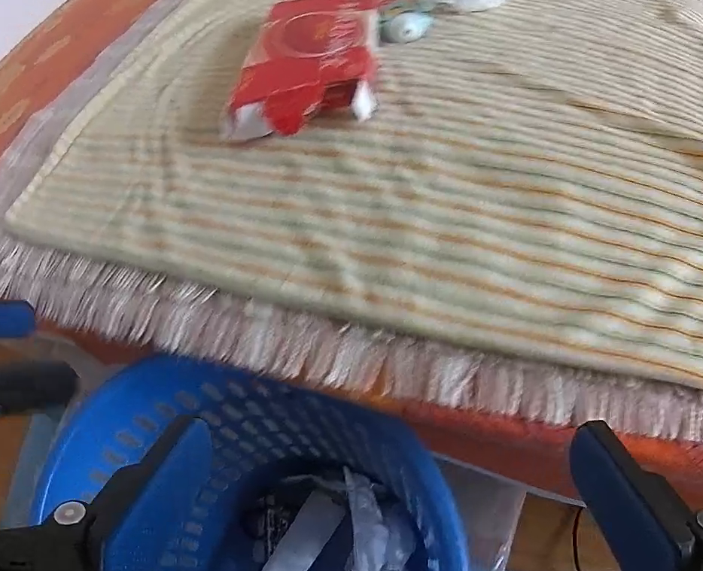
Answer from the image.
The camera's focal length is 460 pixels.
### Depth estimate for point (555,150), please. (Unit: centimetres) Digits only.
20.1

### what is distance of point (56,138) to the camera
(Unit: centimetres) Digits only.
29.7

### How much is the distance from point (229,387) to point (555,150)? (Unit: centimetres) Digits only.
22.7

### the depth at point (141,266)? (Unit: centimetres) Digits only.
21.1

